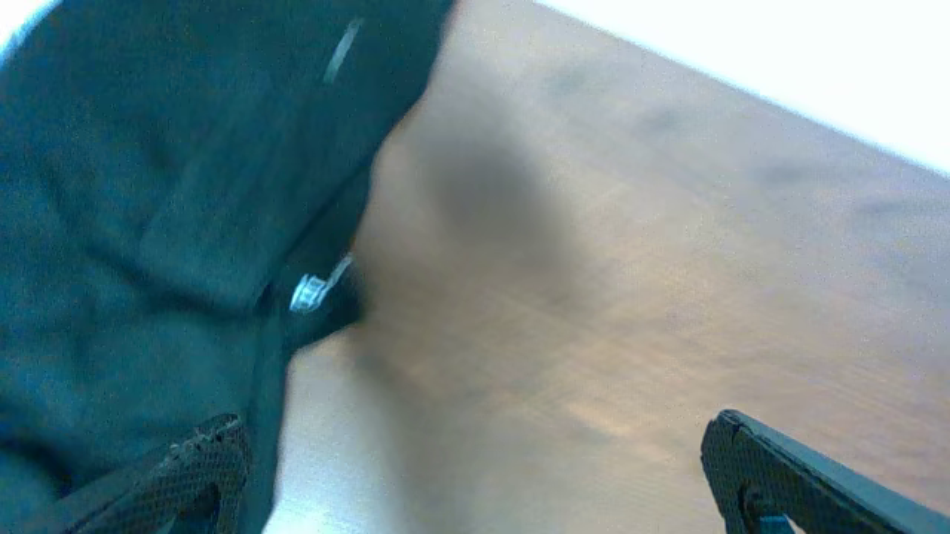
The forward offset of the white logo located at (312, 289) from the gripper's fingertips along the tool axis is 6.6 inches.
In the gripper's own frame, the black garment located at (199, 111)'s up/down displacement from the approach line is 1.3 inches up.
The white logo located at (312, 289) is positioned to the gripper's left.
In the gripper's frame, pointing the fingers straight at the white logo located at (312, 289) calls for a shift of 3.7 inches left and 2.3 inches down.
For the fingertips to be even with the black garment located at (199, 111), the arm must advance 8.5 inches.
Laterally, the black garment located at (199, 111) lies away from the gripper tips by 6.3 inches left.
